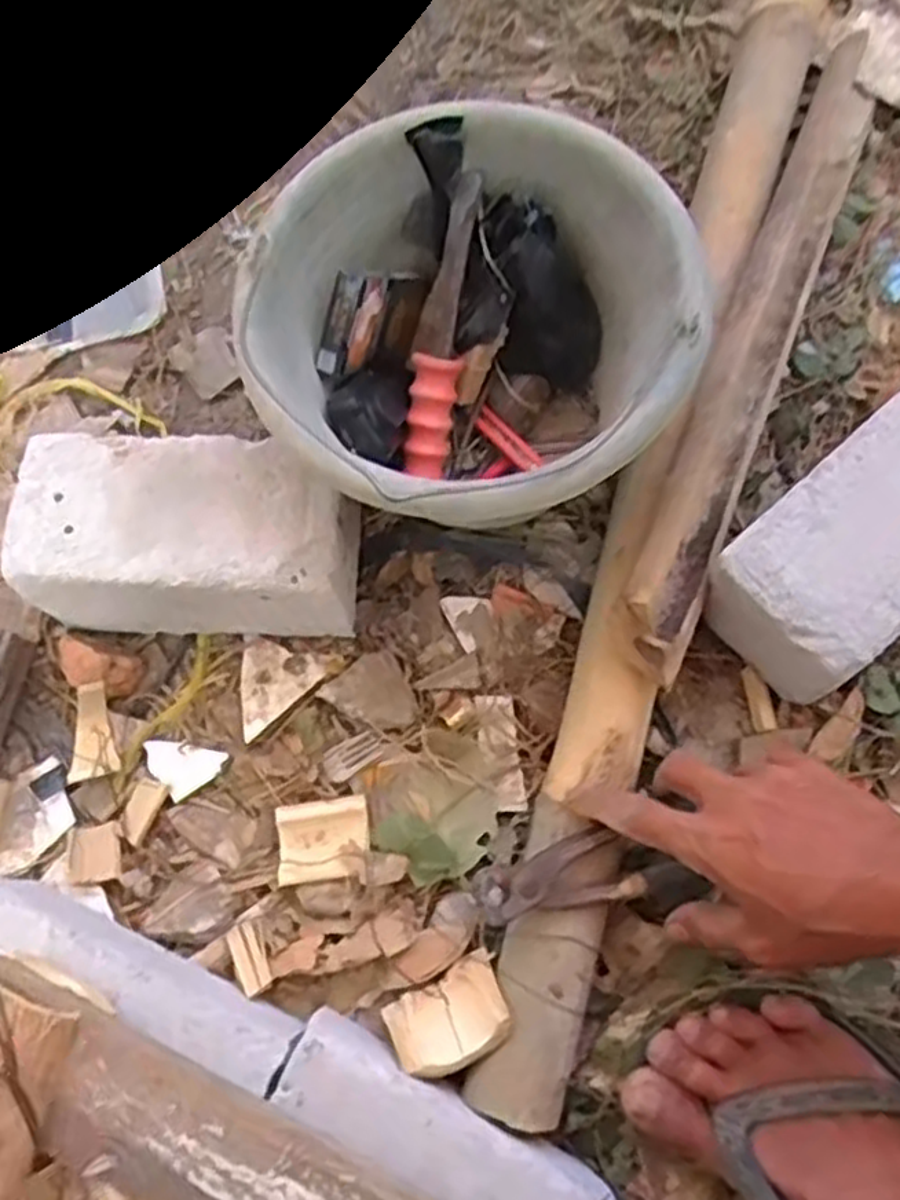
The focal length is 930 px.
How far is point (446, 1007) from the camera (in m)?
0.509
